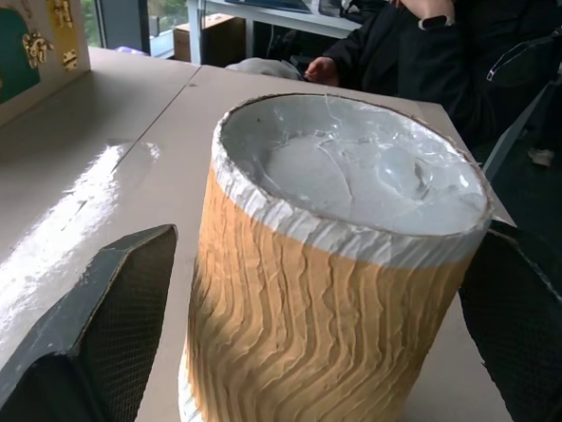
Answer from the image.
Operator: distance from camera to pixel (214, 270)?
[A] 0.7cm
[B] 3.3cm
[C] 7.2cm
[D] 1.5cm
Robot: C
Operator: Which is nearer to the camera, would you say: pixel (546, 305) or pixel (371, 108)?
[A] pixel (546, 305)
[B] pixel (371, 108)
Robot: A
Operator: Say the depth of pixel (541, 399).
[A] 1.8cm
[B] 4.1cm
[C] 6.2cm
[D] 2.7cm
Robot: C
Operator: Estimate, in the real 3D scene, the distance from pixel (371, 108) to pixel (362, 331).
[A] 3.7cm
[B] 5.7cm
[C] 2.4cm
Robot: B
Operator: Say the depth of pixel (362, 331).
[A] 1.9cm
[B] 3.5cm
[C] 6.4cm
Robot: C
